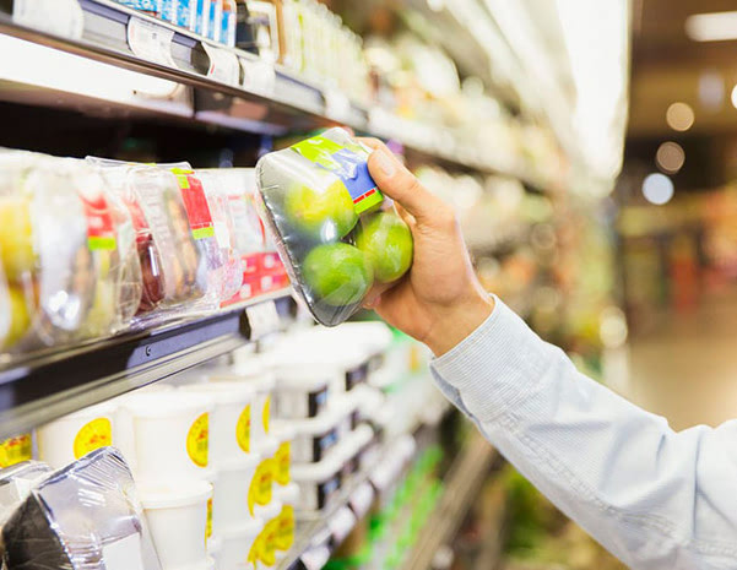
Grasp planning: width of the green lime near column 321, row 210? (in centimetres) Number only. 5.4
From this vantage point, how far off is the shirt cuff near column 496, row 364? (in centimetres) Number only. 143.3
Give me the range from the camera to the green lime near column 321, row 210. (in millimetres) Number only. 1198
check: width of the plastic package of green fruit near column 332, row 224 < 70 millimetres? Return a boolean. False
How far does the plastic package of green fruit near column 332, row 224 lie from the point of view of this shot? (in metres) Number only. 1.207
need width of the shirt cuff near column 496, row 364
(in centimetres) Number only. 10.0
